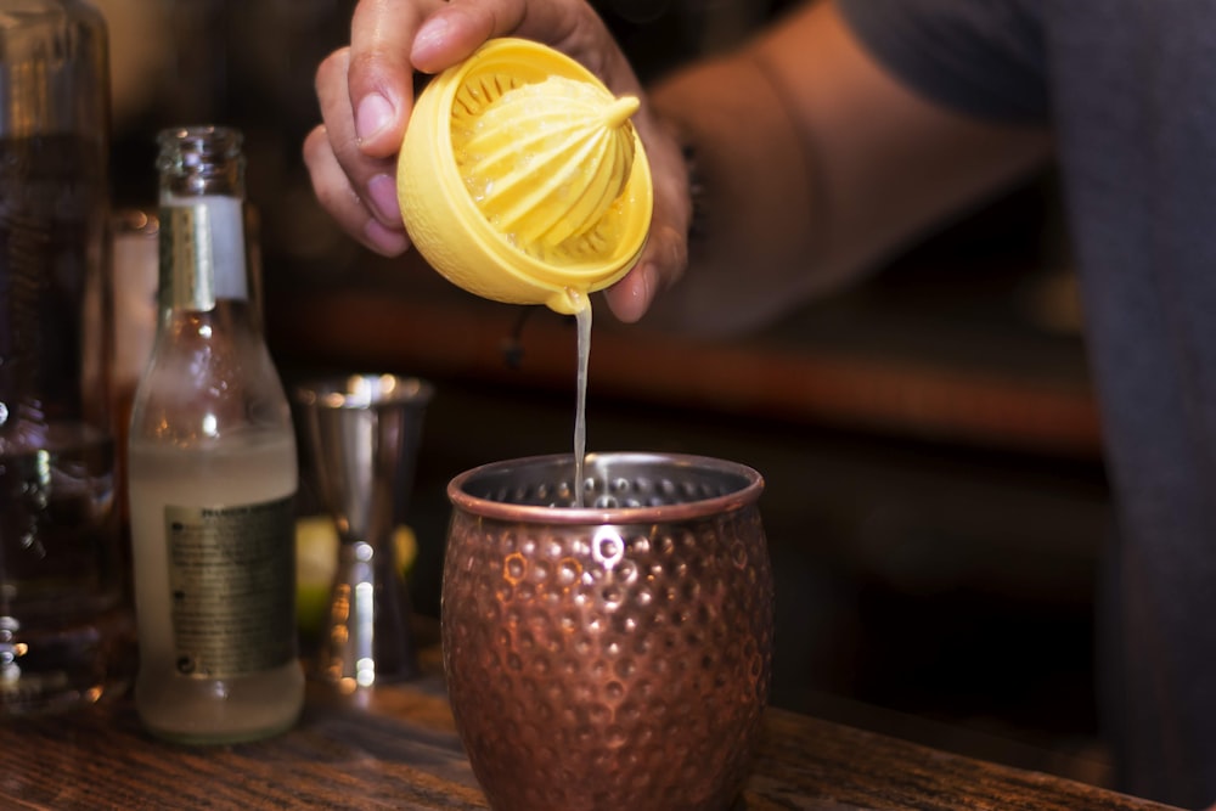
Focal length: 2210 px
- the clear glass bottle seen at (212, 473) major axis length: 19 centimeters.
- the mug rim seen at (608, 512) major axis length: 8 centimeters.
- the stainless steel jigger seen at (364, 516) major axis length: 11 centimeters.
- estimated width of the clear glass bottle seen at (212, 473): 5 centimeters.
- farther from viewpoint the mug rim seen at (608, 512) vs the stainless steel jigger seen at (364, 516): The stainless steel jigger.
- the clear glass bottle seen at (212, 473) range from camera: 67 centimeters.
